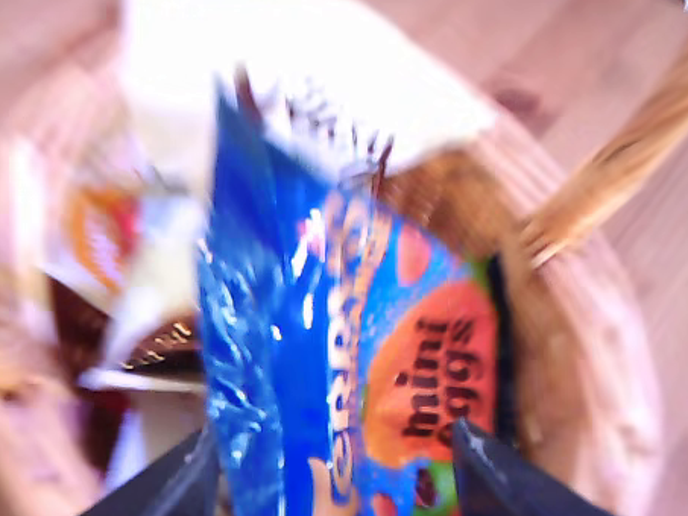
Relative to the camera, the surface at 5,393 sits at a depth of 20.2 cm.
The surface at 274,412 is at a depth of 17.8 cm.
Seen from the camera, the surface at 35,31 lies at a depth of 42.7 cm.
Depth-wise, of the surface at 149,273 and the surface at 506,44, the nearer is the surface at 149,273.
Measured from the camera, the surface at 456,340 is 24.5 cm away.
The segment joining the surface at 35,31 and the surface at 149,273 has a length of 26.6 cm.
In this image, the depth of the surface at 52,387 is roughly 20.4 cm.
